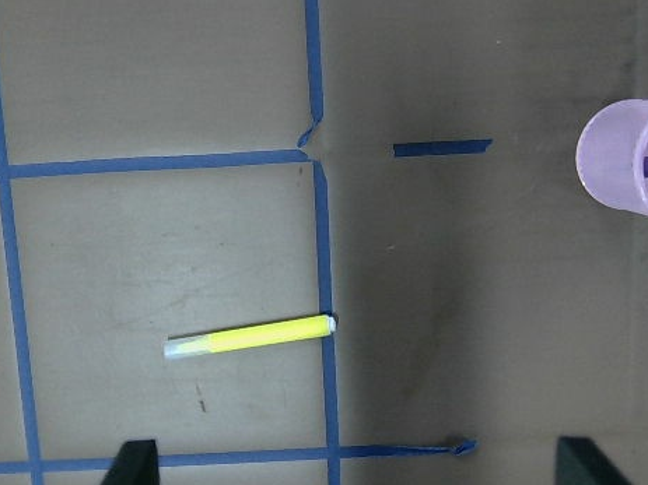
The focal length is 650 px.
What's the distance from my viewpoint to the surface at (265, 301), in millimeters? 506 mm.
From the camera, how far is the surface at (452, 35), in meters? 0.471 m.
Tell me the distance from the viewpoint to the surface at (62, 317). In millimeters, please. 507 mm.
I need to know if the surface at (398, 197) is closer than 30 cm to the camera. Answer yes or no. No.
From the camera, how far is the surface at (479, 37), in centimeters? 47.2 cm.
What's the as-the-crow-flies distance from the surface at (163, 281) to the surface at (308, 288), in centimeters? 11.3 cm.
